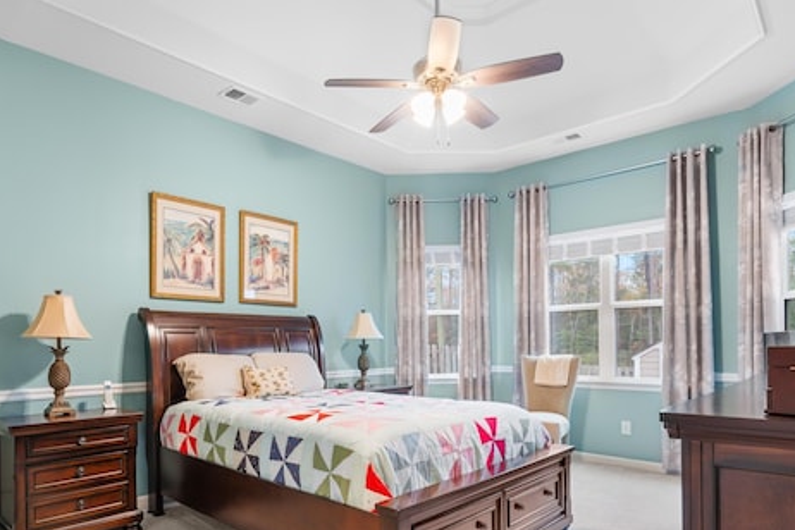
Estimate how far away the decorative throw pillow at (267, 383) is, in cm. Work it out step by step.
Endpoints: (242, 383), (289, 378)
Real size ≈ 35.8 cm
Apparent size = √((289 − 242)² + (383 − 378)²) = 47 px
Focal length ≈ 510 px
Distance from the camera = focal length × real size / apparent size = 510 × 35.8 / 47 = 388.5 cm
